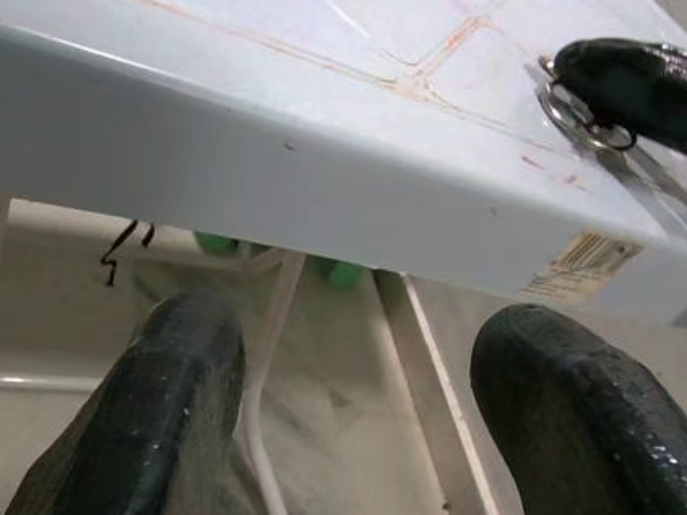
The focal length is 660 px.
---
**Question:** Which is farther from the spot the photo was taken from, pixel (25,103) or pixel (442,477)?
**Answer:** pixel (442,477)

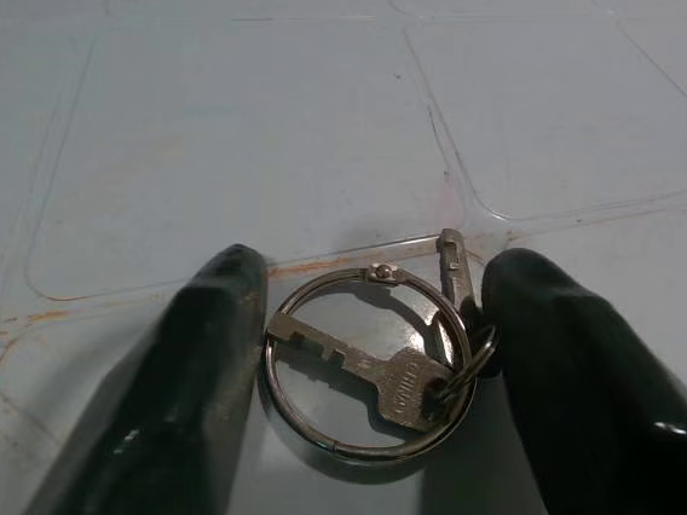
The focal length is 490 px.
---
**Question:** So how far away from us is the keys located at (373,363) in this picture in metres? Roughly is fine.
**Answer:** 0.10m

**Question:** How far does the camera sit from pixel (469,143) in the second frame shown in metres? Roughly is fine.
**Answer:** 0.14m

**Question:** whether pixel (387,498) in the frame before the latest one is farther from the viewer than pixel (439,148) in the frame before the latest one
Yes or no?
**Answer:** yes

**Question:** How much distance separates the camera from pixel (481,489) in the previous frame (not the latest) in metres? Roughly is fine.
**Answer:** 0.97m

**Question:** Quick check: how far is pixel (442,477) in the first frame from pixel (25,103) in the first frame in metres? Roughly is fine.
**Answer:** 1.00m

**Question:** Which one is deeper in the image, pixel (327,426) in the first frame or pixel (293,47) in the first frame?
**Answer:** pixel (327,426) in the first frame

